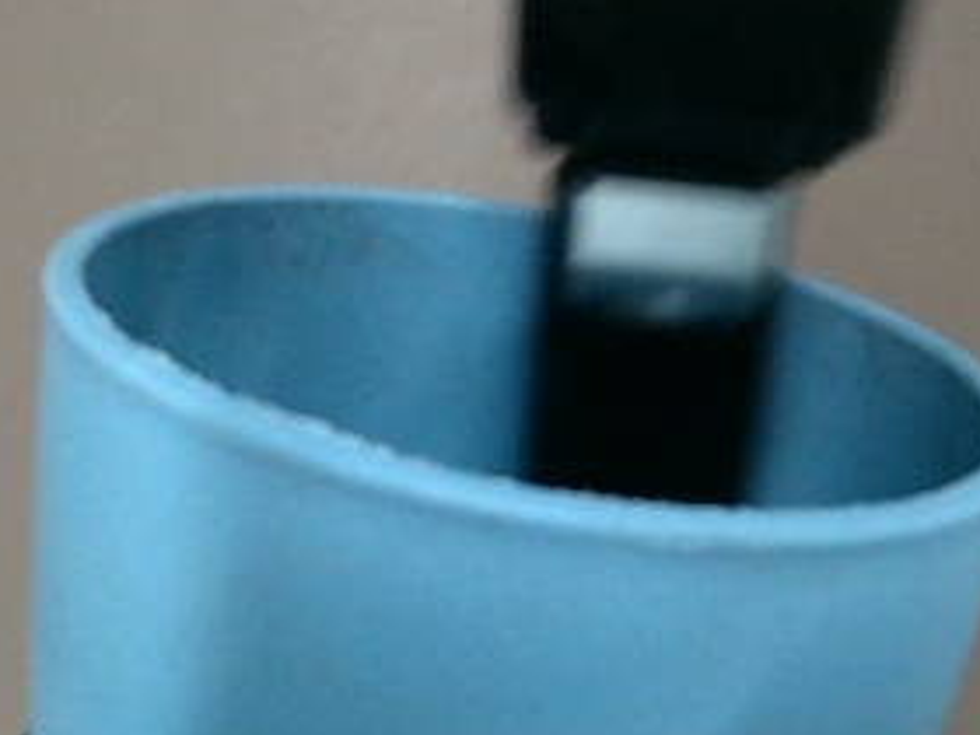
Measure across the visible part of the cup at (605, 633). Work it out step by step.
Physical size ≈ 6.7 cm
Endpoints: (33, 633), (974, 633)
Apparent size = 974 - 33 = 941 px
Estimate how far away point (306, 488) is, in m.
0.08
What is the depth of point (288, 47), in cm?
60.1
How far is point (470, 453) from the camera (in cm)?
14.9
